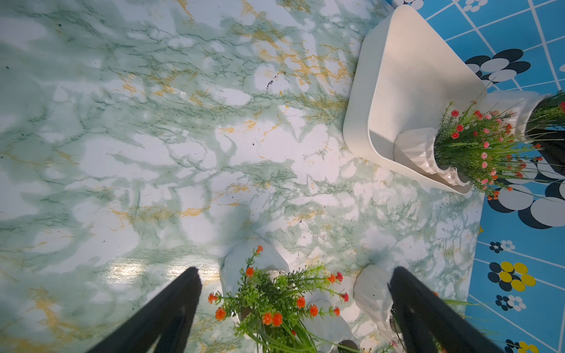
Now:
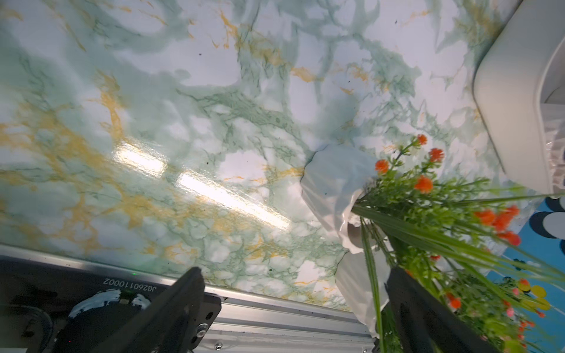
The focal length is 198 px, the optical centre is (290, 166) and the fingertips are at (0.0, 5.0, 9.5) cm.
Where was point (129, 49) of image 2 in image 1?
[50, 264]
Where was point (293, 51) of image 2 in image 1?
[176, 202]
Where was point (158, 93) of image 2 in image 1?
[78, 281]
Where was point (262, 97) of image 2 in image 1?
[163, 242]
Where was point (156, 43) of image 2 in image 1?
[69, 251]
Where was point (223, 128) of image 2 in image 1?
[138, 278]
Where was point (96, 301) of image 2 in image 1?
out of view
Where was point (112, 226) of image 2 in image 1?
out of view
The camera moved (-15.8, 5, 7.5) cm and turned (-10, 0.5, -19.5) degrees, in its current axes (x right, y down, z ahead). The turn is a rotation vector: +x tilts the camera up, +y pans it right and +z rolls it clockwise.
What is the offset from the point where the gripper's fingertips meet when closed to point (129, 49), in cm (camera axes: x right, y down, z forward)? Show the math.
Match in image 1: (50, 264)
Lens distortion: small, but non-square pixels can throw off triangulation
Depth ≈ 14.5 cm
Right of the camera ≈ -11.9 cm
Down from the camera ≈ -8.0 cm
From the fingertips = (right, down, depth) − fingertips = (-11.9, -8.0, 14.5) − (0.0, 5.0, 9.5) = (-11.9, -13.0, 5.0) cm
Would the fingertips close on that exact spot? no
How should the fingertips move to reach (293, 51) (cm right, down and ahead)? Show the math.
Match in image 1: (176, 202)
Lens distortion: small
With the camera's turn undone = (176, 202) rotated by (10, -0.5, 19.5) degrees = (174, 127)
Disparity in x = 174 − 293 = -119 px
Pixels from centre = 174 − 290 = -116 px
Depth = (focal length × move right − pixels from centre × move ahead) ÷ disparity = (198 × (-15.8) − (-116) × 7.5) ÷ (-119) = (-3128.4 − (-870)) ÷ (-119) = -2258.4 ÷ (-119) = 19.0 cm
Right of the camera ≈ 0.2 cm
Down from the camera ≈ -10.4 cm
From the fingertips = (right, down, depth) − fingertips = (0.2, -10.4, 19.0) − (0.0, 5.0, 9.5) = (0.2, -15.4, 9.5) cm
Would the fingertips close on that exact spot? no
